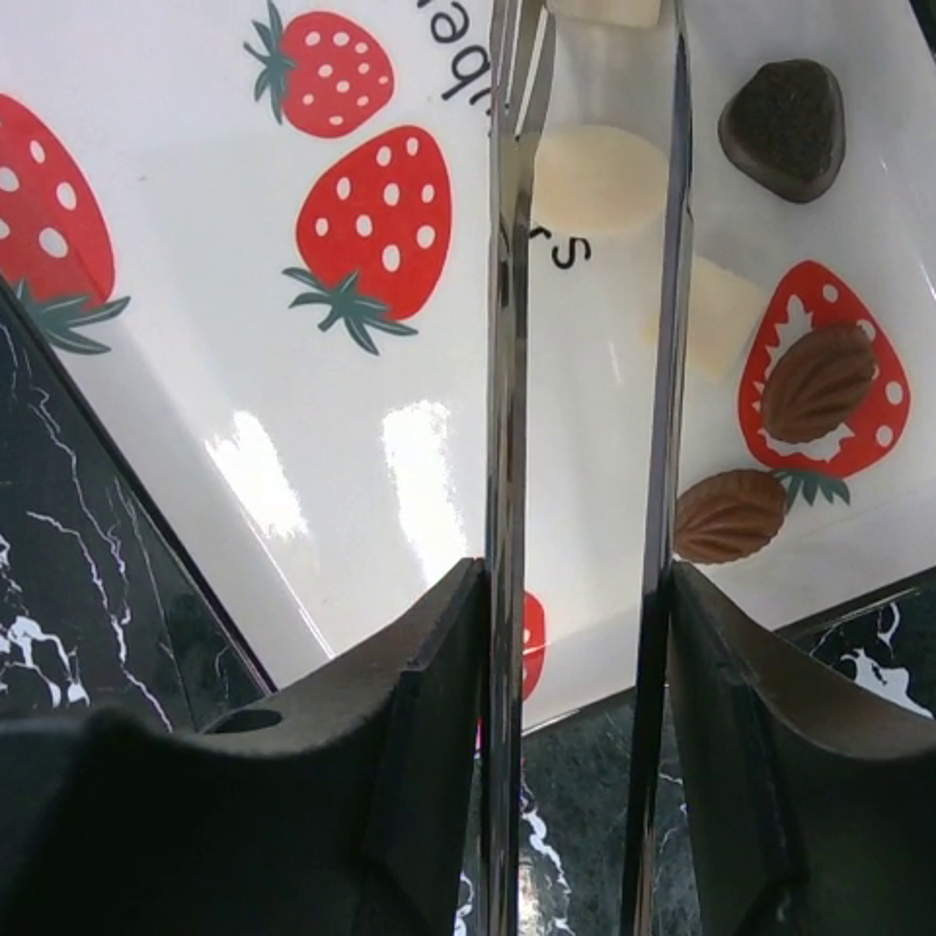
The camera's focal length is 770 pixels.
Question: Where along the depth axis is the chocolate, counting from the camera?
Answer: 18.5 cm.

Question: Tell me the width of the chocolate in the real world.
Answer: 3.1 cm.

